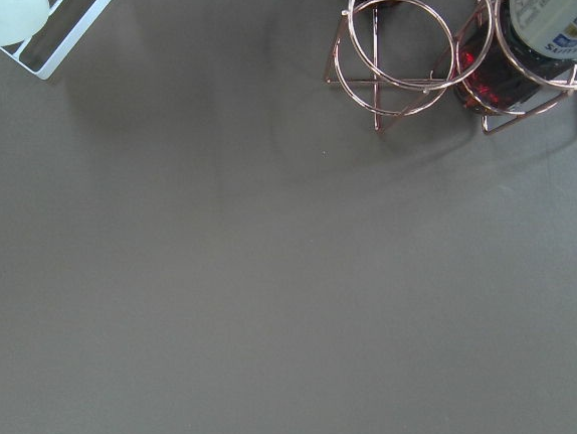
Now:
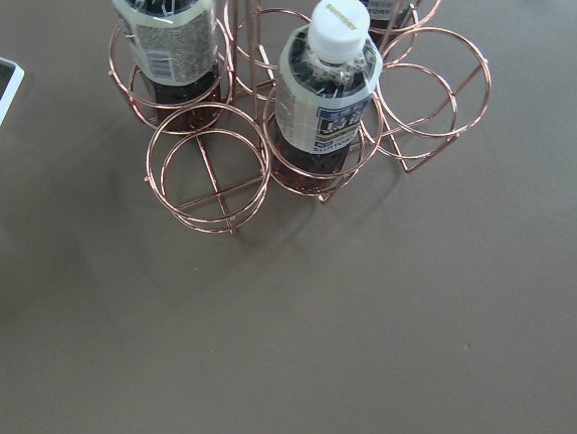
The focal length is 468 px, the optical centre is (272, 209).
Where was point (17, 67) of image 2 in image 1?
out of view
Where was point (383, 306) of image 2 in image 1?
[509, 266]
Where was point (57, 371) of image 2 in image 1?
[150, 202]
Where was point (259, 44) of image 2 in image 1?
out of view
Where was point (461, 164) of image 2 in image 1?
out of view
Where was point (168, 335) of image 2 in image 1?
[273, 209]
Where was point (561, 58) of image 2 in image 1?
out of view
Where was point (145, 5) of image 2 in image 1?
out of view
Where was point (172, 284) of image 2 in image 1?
[294, 159]
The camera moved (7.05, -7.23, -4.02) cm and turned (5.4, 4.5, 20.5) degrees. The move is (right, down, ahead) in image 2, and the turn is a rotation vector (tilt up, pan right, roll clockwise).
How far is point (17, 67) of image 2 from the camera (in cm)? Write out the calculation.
In image 1: out of view, so can't triangulate
Depth ≈ 44.7 cm
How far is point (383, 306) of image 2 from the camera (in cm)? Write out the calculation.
In image 1: (509, 266)
Lens distortion: small
With the camera's turn undone = (509, 266) rotated by (-5.4, -4.5, -20.5) degrees = (479, 229)
Shift in x = 479 - 383 = 96 px
Pixels from centre = 479 - 272 = 207 px
Depth = (focal length · move right - pixels from centre · move ahead) / shift = (468 · 7.05 - 207 · (-4.02)) / 96 = (3299.4 - (-832.14)) / 96 = 4131.54 / 96 = 43.0 cm
